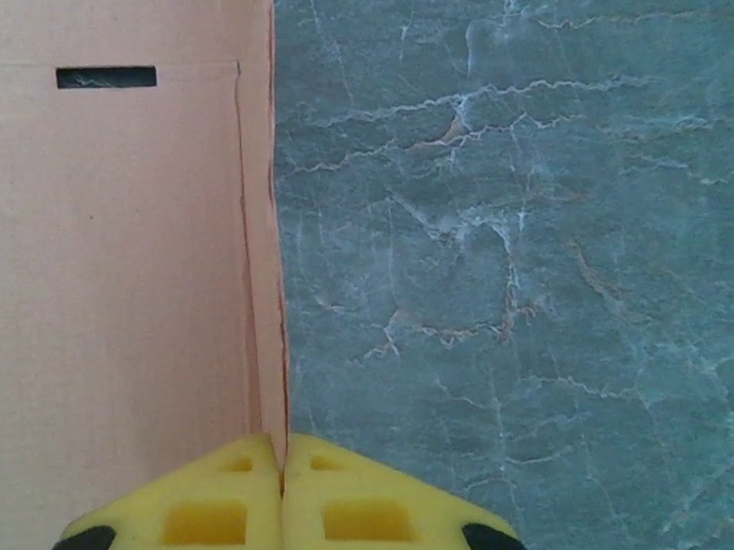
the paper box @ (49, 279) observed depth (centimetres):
11.5
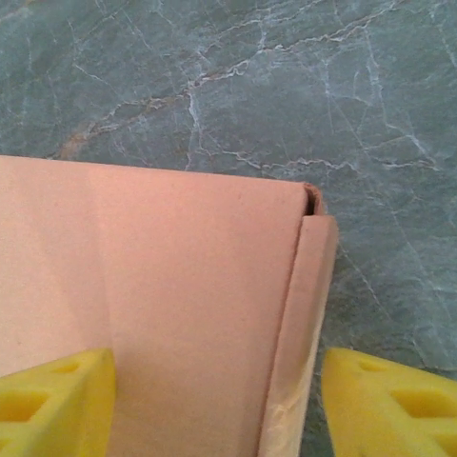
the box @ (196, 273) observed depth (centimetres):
9.2
